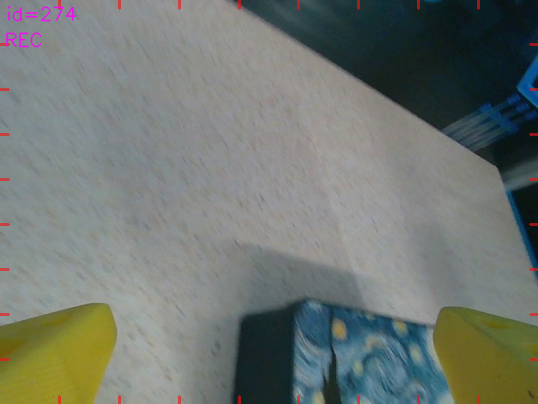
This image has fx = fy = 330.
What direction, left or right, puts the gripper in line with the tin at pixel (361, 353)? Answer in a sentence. I'd say right.
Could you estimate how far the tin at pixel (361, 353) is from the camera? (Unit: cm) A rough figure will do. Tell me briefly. 23cm.
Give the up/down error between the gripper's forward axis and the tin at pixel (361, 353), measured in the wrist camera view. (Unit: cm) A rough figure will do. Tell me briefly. 13cm down.
